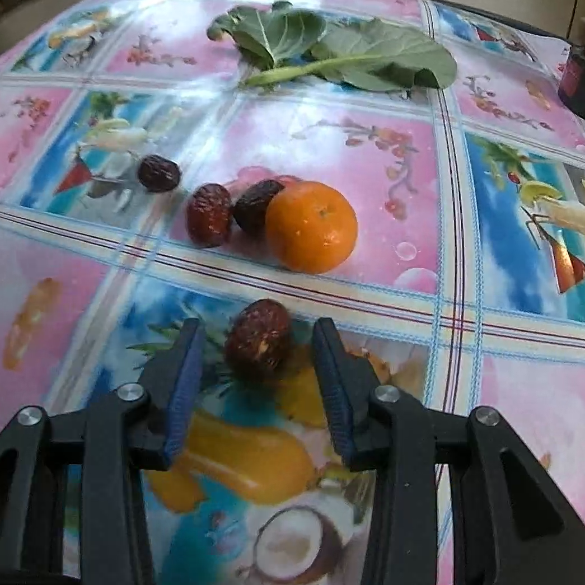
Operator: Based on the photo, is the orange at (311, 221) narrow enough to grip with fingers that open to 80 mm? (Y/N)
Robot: Y
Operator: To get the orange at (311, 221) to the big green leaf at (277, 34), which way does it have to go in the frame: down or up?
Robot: up
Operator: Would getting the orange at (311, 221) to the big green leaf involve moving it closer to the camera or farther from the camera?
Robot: farther
